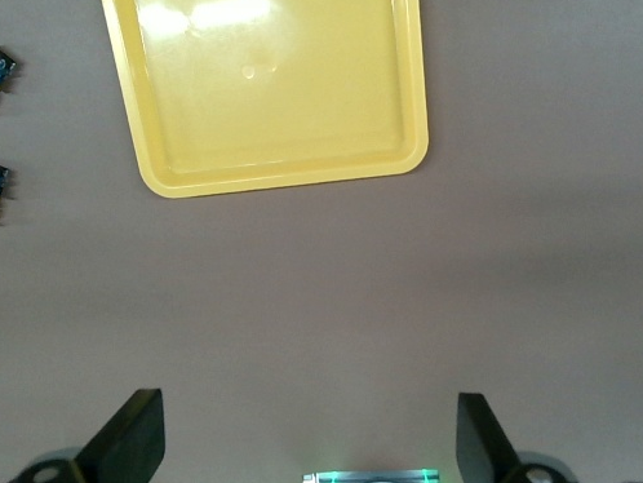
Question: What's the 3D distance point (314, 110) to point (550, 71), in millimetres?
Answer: 273 millimetres or so.

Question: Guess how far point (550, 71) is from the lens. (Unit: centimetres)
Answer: Estimated at 54.5 centimetres.

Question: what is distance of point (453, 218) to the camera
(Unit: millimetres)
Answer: The depth is 604 millimetres.

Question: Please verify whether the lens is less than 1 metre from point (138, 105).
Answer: yes

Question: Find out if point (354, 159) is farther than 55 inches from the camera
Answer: no

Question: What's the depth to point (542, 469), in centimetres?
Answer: I'd say 10.6 centimetres.

